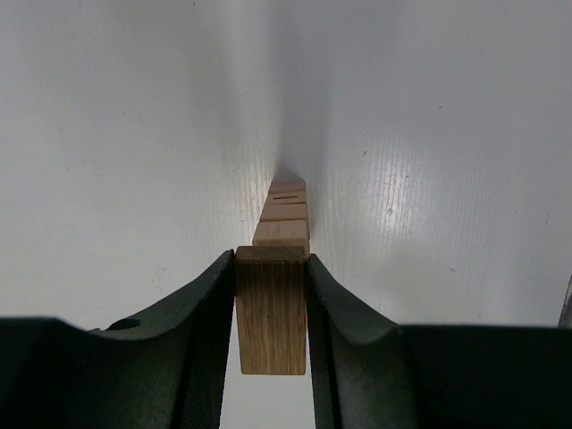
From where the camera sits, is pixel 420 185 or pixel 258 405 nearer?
pixel 420 185

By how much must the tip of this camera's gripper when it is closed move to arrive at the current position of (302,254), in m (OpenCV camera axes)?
(0.013, -0.003, -0.011)

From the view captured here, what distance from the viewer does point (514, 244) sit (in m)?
0.31

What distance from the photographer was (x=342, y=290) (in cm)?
10.2

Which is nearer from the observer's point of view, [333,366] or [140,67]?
[333,366]

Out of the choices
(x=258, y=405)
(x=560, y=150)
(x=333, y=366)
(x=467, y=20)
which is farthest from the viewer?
(x=258, y=405)

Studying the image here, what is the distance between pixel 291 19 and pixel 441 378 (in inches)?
10.99

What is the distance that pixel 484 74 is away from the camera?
0.27 meters

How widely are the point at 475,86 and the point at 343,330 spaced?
10.64 inches

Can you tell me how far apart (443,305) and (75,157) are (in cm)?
36.1

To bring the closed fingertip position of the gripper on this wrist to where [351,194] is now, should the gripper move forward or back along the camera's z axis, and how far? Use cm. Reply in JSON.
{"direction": "forward", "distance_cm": 15.2}

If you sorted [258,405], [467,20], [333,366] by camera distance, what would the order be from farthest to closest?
[258,405]
[467,20]
[333,366]

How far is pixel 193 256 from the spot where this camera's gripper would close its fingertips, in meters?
0.19

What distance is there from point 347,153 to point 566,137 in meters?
0.18

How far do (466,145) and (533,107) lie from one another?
55mm

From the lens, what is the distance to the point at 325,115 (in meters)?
0.28

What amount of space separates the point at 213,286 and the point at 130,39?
0.25 m

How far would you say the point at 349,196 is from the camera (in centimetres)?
30.2

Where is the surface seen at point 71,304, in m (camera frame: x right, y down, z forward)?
(-0.215, 0.088, 0.349)

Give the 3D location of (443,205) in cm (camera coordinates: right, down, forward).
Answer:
(13.7, -1.0, 30.1)

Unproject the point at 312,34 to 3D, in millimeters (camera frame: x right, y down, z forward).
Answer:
(21, -137, 261)

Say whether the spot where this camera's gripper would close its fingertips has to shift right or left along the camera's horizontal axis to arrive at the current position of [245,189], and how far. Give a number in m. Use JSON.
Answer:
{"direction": "left", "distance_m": 0.028}

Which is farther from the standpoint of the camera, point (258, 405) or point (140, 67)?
point (258, 405)

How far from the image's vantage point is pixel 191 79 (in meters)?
0.28

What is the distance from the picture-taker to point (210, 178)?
301mm

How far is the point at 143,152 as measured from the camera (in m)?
0.30

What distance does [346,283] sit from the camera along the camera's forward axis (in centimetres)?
32.9
